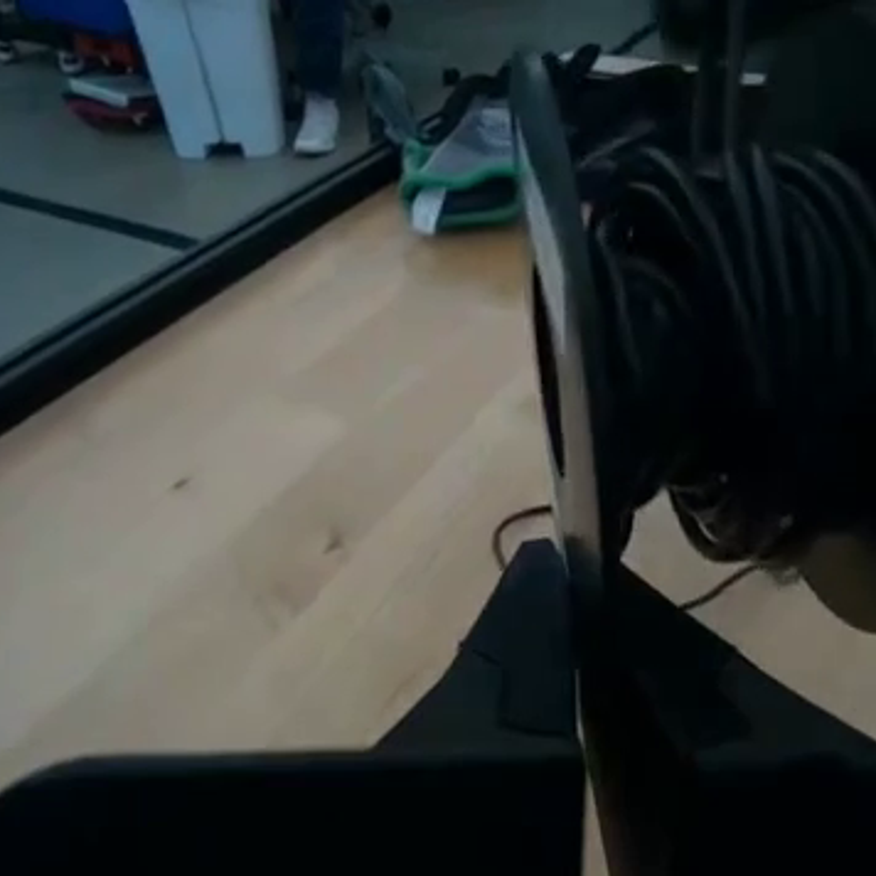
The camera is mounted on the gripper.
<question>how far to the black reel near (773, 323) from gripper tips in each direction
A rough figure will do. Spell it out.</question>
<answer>Right by two centimetres, up by four centimetres, back by one centimetre.</answer>
